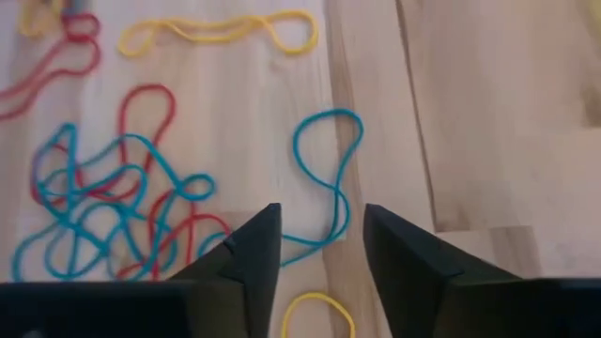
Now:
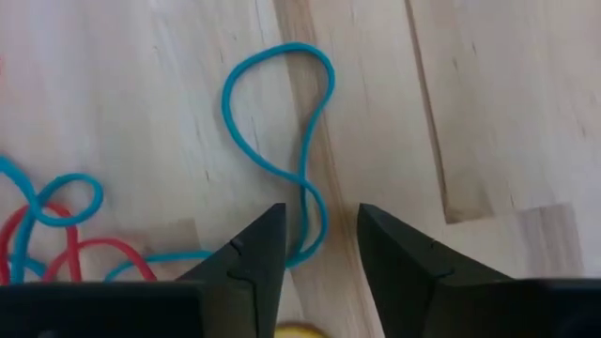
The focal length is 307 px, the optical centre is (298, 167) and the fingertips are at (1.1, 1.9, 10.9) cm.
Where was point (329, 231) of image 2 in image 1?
[351, 222]
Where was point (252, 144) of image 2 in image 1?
[307, 164]
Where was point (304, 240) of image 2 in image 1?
[334, 227]
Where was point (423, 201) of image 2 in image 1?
[418, 214]
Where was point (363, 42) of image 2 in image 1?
[382, 112]
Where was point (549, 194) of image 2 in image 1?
[513, 219]
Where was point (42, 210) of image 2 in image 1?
[180, 193]
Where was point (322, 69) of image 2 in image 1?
[356, 124]
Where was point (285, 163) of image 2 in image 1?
[327, 178]
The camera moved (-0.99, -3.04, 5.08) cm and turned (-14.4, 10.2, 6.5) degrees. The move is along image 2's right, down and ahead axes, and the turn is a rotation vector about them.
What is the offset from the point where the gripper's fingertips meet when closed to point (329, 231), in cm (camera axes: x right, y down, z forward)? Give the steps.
Match in image 1: (351, 222)
Lens distortion: small
Without the rotation = (351, 222) rotated by (14.4, -10.2, -6.5) degrees = (297, 141)
Parallax in y = 141 − 231 = -90 px
Pixels from centre = 141 − 167 = -26 px
Depth = (focal length × move down − pixels from centre × move ahead) / parallax = (307 × (-3.04) − (-26) × 5.08) / (-90) = (-933.28 − (-132.08)) / (-90) = -801.2 / (-90) = 8.9 cm
Right of the camera = (x − centre x) × depth / focal length = (329 − 298) × 8.9 / 307 = 0.9 cm
Down from the camera = (y − centre y) × depth / focal length = (231 − 167) × 8.9 / 307 = 1.9 cm
From the fingertips = (right, down, depth) − fingertips = (0.9, 1.9, 8.9) − (1.1, 1.9, 10.9) = (-0.2, 0.0, -2.0) cm
Between the fingers? yes
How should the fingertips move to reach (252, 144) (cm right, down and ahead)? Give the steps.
Match in image 1: (307, 164)
Lens distortion: small
Without the rotation = (307, 164) rotated by (14.4, -10.2, -6.5) degrees = (246, 87)
Parallax in y = 87 − 144 = -57 px
Pixels from centre = 87 − 167 = -80 px
Depth = (focal length × move down − pixels from centre × move ahead) / parallax = (307 × (-3.04) − (-80) × 5.08) / (-57) = (-933.28 − (-406.4)) / (-57) = -526.88 / (-57) = 9.2 cm
Right of the camera = (x − centre x) × depth / focal length = (252 − 298) × 9.2 / 307 = -1.4 cm
Down from the camera = (y − centre y) × depth / focal length = (144 − 167) × 9.2 / 307 = -0.7 cm
From the fingertips = (right, down, depth) − fingertips = (-1.4, -0.7, 9.2) − (1.1, 1.9, 10.9) = (-2.5, -2.6, -1.7) cm
Between the fingers? no
